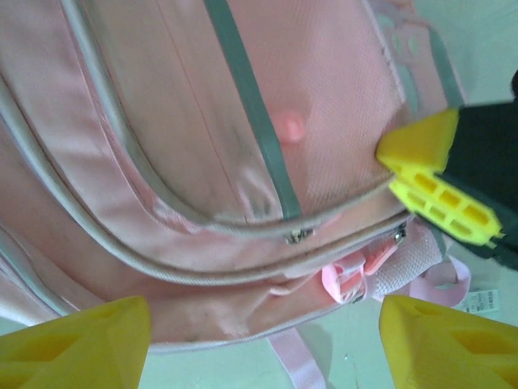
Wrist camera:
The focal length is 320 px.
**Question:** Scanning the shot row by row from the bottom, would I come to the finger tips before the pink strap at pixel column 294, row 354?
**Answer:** no

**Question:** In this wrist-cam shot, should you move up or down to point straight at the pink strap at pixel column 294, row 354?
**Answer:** down

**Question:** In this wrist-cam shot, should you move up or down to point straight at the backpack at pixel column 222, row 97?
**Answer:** up

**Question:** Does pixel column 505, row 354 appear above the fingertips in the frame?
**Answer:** no

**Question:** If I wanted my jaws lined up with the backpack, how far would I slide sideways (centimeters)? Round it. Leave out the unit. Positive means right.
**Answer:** -2

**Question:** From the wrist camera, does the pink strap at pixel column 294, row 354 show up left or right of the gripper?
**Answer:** right

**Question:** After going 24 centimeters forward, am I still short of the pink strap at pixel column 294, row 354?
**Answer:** no

